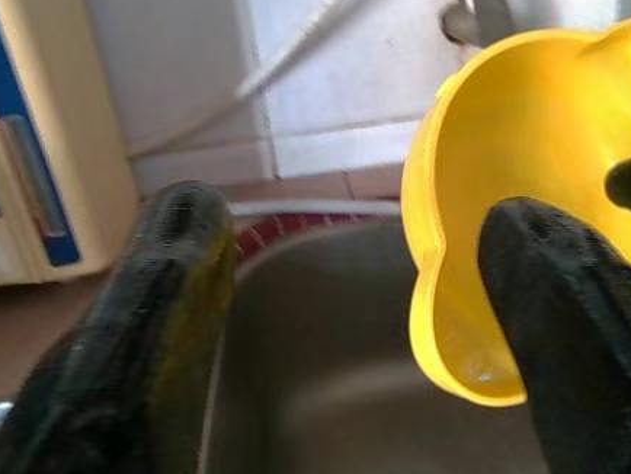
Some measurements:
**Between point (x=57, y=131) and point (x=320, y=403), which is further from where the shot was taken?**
point (x=320, y=403)

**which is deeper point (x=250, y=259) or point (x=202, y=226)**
point (x=250, y=259)

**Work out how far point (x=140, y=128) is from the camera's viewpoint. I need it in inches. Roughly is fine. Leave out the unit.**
19

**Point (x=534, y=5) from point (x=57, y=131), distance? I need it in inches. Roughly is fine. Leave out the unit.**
14

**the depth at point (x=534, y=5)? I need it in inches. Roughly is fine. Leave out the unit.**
18

